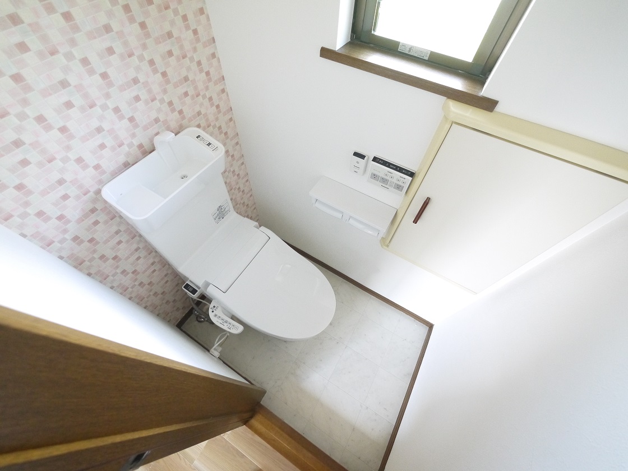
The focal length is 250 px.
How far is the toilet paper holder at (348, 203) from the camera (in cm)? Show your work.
Edges: (311, 189), (389, 225)
Physical size ≈ 33.8 cm
Size in pixels = √((389 - 311)² + (225 - 189)²) = 86 px
Depth = focal length × physical size / size in pixels = 250 × 33.8 / 86 = 98.3 cm
